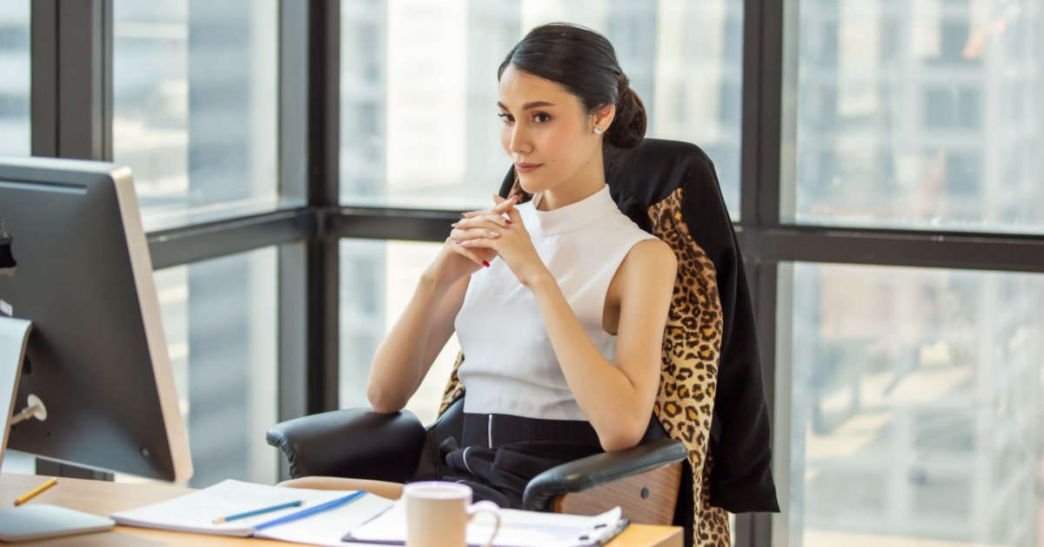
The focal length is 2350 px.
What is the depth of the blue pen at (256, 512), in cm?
262.0
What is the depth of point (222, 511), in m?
2.64
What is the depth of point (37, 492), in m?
2.69
